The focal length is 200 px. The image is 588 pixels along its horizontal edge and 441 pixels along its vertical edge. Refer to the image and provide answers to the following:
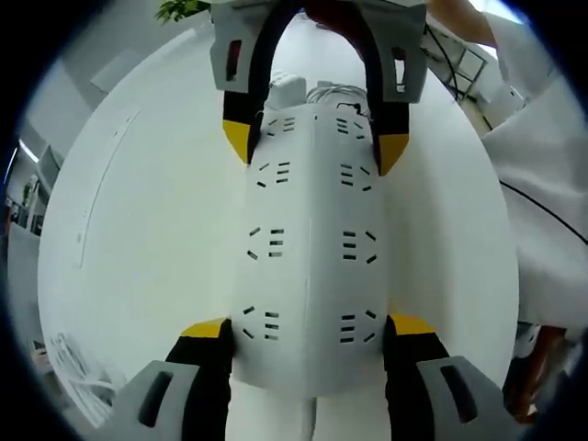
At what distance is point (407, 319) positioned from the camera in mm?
87

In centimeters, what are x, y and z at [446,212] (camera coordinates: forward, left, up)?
(14.0, -13.0, 1.5)

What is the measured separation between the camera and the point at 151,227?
0.142m

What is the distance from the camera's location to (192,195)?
14.9 cm

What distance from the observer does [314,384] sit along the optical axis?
7.5 cm

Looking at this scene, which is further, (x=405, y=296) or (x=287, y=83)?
(x=287, y=83)

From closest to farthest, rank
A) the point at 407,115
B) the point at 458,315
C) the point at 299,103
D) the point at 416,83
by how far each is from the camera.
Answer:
the point at 416,83, the point at 407,115, the point at 458,315, the point at 299,103

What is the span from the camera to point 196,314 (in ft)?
0.394

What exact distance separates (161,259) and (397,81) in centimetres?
21.3

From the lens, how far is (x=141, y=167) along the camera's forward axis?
0.166 metres

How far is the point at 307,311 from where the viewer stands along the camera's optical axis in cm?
8.7

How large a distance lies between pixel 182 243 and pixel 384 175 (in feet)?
0.581

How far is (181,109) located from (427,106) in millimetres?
343

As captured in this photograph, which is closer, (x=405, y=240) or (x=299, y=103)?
(x=405, y=240)

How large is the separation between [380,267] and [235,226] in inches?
4.10

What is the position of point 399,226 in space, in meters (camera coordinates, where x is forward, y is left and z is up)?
(0.137, -0.075, 0.002)

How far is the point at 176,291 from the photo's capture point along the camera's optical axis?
125 mm
